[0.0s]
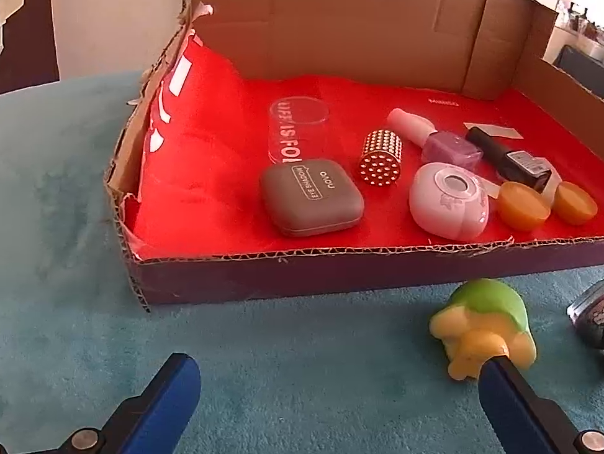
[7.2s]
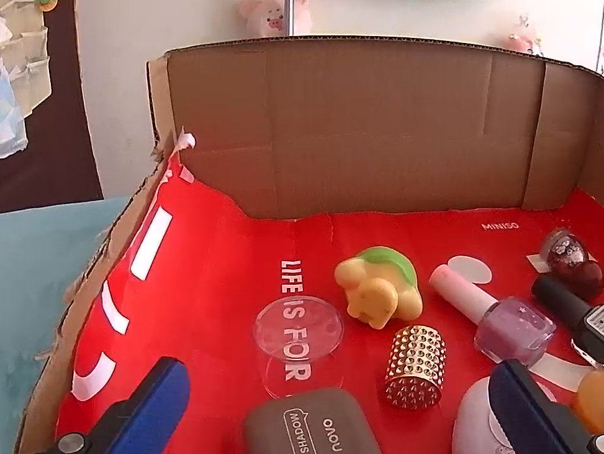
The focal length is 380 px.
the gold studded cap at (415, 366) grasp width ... 24 millimeters
